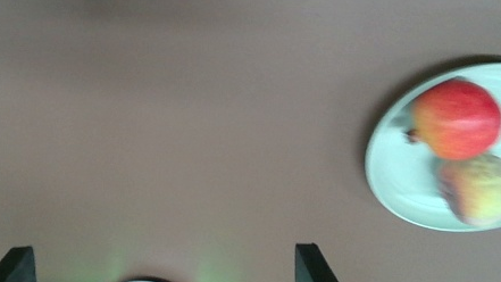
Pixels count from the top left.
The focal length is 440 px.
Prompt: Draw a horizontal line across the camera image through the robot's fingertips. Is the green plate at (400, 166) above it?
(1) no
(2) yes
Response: (2) yes

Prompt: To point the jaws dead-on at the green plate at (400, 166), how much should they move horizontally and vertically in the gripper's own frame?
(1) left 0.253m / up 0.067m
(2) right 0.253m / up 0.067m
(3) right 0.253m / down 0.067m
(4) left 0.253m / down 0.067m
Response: (3) right 0.253m / down 0.067m

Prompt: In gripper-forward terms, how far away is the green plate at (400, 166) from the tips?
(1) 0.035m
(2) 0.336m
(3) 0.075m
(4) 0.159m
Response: (2) 0.336m

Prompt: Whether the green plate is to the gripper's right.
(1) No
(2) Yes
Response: (2) Yes

